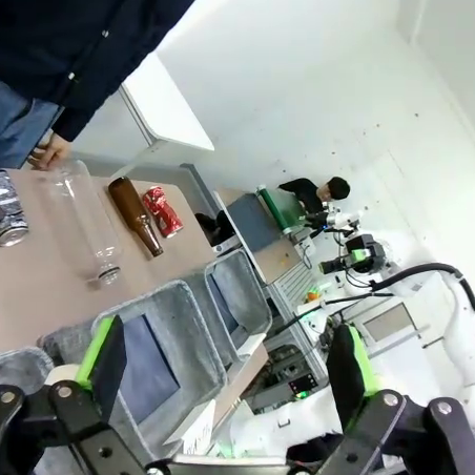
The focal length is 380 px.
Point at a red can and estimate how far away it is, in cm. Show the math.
Pixel: (169, 225)
Edge pixels: (149, 190), (174, 233)
Apparent span = sqrt((174 - 149)^2 + (233 - 190)^2) = 50 px
Physical span ≈ 12.6 cm
Depth = focal length * physical span / apparent span = 380 * 12.6 / 50 = 95.8 cm
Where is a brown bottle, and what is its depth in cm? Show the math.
Pixel: (125, 197)
Edge pixels: (115, 179), (158, 254)
Apparent span = sqrt((158 - 115)^2 + (254 - 179)^2) = 86 px
Physical span ≈ 19.4 cm
Depth = focal length * physical span / apparent span = 380 * 19.4 / 86 = 85.7 cm
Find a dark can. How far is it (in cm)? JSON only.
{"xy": [1, 204], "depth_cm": 51.3}
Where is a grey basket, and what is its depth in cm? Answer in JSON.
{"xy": [169, 309], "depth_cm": 70.7}
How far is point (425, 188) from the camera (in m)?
2.818
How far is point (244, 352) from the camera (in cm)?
82.5
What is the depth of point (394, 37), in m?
2.765
